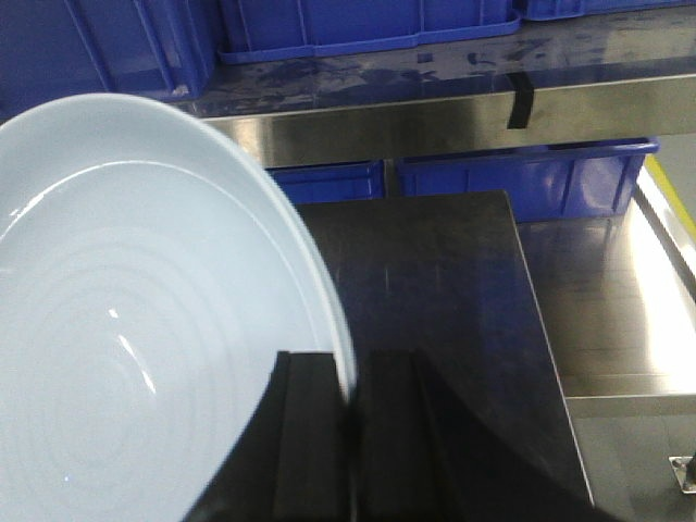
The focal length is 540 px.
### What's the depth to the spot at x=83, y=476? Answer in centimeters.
Roughly 15.9cm

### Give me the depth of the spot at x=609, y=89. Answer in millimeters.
Roughly 464mm

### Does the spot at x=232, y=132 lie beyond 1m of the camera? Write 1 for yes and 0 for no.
0

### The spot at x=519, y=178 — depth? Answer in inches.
Roughly 41.0in

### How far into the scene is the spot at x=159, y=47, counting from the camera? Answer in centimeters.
Roughly 56.9cm

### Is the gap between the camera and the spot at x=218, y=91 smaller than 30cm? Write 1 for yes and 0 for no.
0

